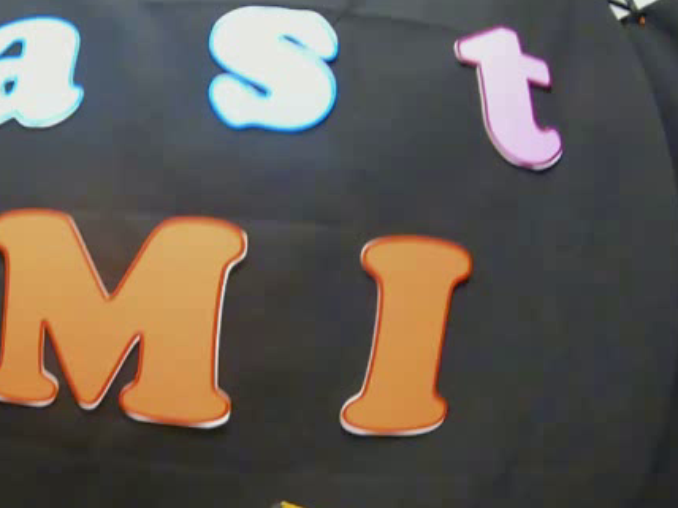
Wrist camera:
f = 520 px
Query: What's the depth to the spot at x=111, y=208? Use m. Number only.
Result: 0.610
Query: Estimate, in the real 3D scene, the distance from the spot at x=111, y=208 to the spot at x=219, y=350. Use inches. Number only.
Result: 9.8
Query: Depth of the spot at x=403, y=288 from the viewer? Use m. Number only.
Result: 0.653
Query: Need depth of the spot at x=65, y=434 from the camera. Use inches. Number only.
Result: 22.3
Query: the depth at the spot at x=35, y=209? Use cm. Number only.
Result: 59.5
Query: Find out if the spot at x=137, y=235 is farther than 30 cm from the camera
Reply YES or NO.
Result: YES.
